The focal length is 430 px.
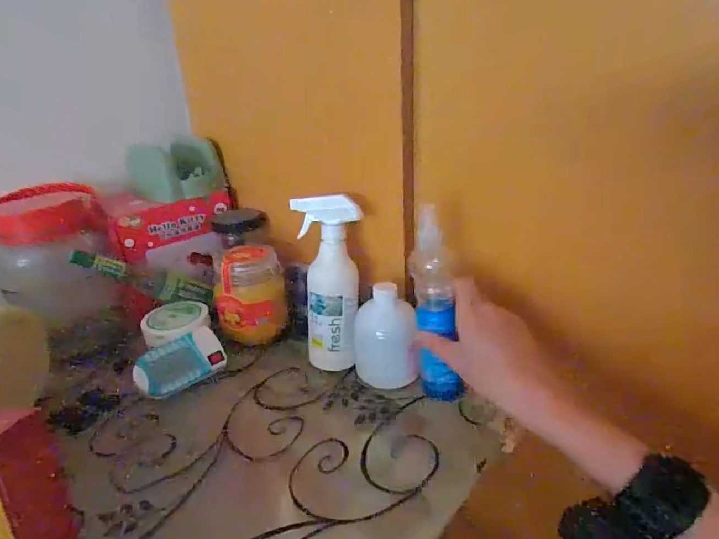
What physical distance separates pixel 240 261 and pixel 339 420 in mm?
259

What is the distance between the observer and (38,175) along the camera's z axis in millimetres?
620

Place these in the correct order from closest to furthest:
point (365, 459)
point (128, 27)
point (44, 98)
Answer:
point (365, 459), point (44, 98), point (128, 27)

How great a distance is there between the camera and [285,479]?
0.419 meters

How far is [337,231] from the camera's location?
53.2cm

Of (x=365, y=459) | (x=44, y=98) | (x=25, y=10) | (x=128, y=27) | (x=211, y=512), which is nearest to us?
(x=211, y=512)

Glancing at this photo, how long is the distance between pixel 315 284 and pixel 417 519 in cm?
27.9

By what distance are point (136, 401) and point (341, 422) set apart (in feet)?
0.864

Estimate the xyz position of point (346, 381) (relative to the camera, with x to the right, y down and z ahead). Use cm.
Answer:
(-1.8, 14.7, 55.9)

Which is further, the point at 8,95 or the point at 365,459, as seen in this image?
the point at 8,95

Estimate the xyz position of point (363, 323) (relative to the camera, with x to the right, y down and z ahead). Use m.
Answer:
(0.004, 0.068, 0.539)

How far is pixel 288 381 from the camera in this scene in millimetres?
564

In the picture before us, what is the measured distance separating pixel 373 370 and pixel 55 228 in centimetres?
50.0

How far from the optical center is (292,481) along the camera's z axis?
0.417 meters

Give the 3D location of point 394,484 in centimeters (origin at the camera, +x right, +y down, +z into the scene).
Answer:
(3.2, 20.6, 41.3)

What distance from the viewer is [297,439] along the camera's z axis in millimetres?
464

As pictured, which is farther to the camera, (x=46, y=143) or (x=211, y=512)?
(x=46, y=143)

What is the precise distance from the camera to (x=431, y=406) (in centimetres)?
51.0

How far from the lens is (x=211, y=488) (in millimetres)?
417

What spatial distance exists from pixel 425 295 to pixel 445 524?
0.672 ft

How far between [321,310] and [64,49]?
0.519m

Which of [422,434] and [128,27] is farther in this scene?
[128,27]

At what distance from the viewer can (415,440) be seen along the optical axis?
0.461m
